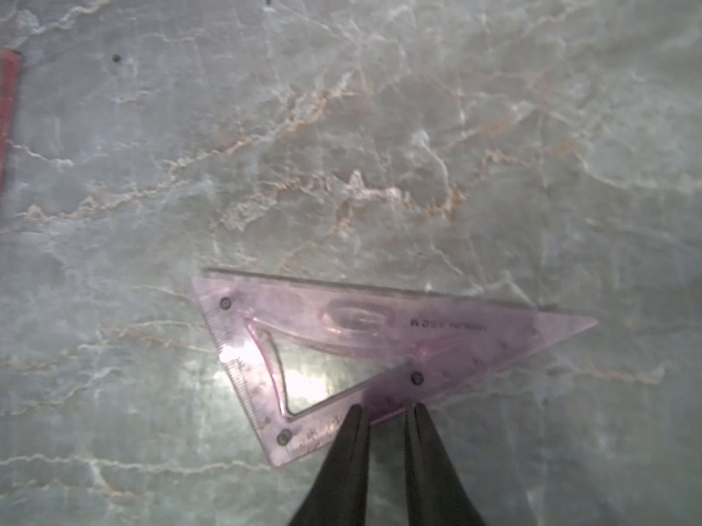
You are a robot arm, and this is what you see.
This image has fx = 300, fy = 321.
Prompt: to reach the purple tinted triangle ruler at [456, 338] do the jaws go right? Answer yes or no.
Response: Yes.

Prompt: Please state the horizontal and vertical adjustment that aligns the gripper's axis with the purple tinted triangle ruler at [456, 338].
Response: Right by 2.4 cm; up by 2.2 cm.

